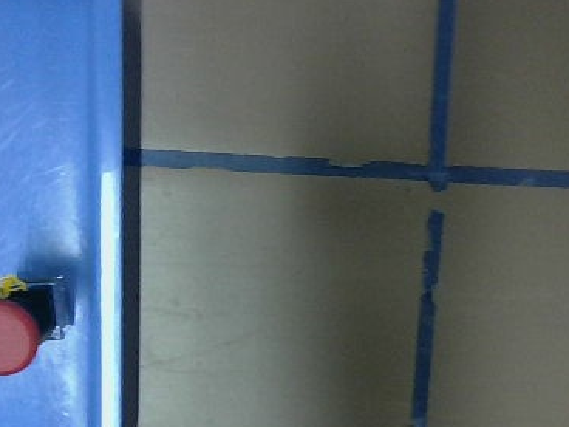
If I'm looking through this camera, how far away is the spot at (459, 257)? Roughly is fine. Tell me briefly. The spot at (459, 257) sits about 43 centimeters away.
How far off is the spot at (543, 310) from whoever took this picture? Roughly is fine. Tell me briefly. The spot at (543, 310) sits about 44 centimeters away.
the depth at the spot at (345, 6)? Roughly is fine. Tell me briefly. It's roughly 41 centimeters from the lens.
Does the gap between the lens and the spot at (356, 135) exceed 30 centimeters? (Y/N) Y.
What's the depth to the spot at (235, 198)? Roughly is fine. Tell me briefly. Close to 42 centimeters.
